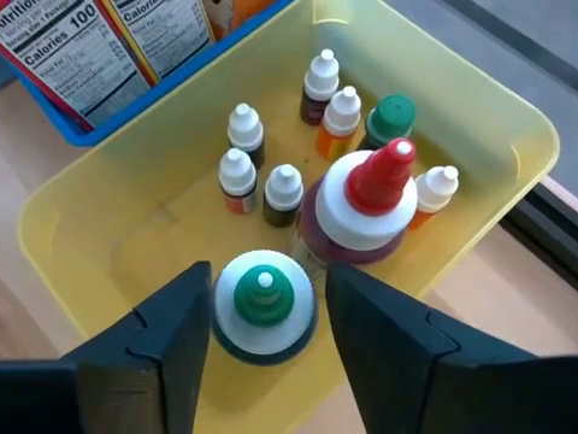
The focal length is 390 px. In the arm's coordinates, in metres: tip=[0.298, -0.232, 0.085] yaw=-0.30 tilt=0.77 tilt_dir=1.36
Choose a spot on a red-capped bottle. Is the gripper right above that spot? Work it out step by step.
Red-capped bottle: pixel (369, 199)
Spot straight below the gripper: (276, 283)
Gap right in the image ≈ 0.025 m
Gap up in the image ≈ 0.019 m
Image right, in the arm's axes = (cos(yaw), sin(yaw)) = (cos(-0.30), sin(-0.30)) = (0.955, -0.296)
Image up, in the arm's axes = (-sin(yaw), cos(yaw)) = (0.296, 0.955)
Move = gap right × image right + gap up × image up = 0.025 × (0.955, -0.296) + 0.019 × (0.296, 0.955) = (0.029, 0.011) m
New position = tip + move = (0.298, -0.232) + (0.029, 0.011) = (0.327, -0.221) m
Length of the move = √(0.029² + 0.011²) = 0.031 m
Lined up (within 0.02 m)? 0.031 ≥ 0.02, so no
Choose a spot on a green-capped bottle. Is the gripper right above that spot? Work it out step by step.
Green-capped bottle: pixel (263, 298)
Spot straight below the gripper: (276, 283)
Gap right in the image ≈ -0.003 m
Gap up in the image ≈ -0.006 m
Image right, in the arm's axes = (cos(yaw), sin(yaw)) = (cos(-0.30), sin(-0.30)) = (0.955, -0.296)
Image up, in the arm's axes = (-sin(yaw), cos(yaw)) = (0.296, 0.955)
Move = gap right × image right + gap up × image up = -0.003 × (0.955, -0.296) + (-0.006) × (0.296, 0.955) = (-0.005, -0.005) m
New position = tip + move = (0.298, -0.232) + (-0.005, -0.005) = (0.293, -0.237) m
Length of the move = √((-0.005)² + (-0.005)²) = 0.007 m
Lined up (within 0.02 m)? 0.007 < 0.02, so yes
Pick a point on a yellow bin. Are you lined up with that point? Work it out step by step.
Yellow bin: pixel (99, 228)
Spot straight below the gripper: (276, 283)
Gap right in the image ≈ -0.085 m
Gap up in the image ≈ 0.045 m
Image right, in the arm's axes = (cos(yaw), sin(yaw)) = (cos(-0.30), sin(-0.30)) = (0.955, -0.296)
Image up, in the arm's axes = (-sin(yaw), cos(yaw)) = (0.296, 0.955)
Move = gap right × image right + gap up × image up = -0.085 × (0.955, -0.296) + 0.045 × (0.296, 0.955) = (-0.068, 0.068) m
New position = tip + move = (0.298, -0.232) + (-0.068, 0.068) = (0.230, -0.164) m
Length of the move = √((-0.068)² + 0.068²) = 0.096 m
Lined up (within 0.02 m)? 0.096 ≥ 0.02, so no
